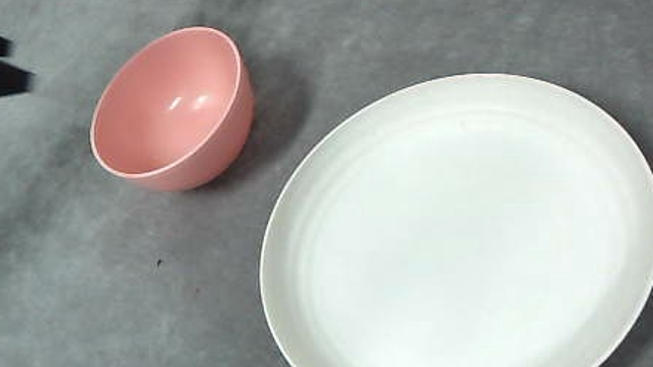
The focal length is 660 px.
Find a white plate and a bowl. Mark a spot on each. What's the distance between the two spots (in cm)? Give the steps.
White plate: pixel (465, 240), depth ≈ 35.7 cm
Bowl: pixel (173, 115), depth ≈ 50.1 cm
Difference across the image ≈ 20.0 cm
Depth difference = 50.1 - 35.7 = 14.4 cm
Distance = √(difference across the image² + depth difference²) = √(20.0² + 14.4²) = 24.6 cm
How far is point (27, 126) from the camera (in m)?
0.607
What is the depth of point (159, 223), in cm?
47.6
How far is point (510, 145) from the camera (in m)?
0.367
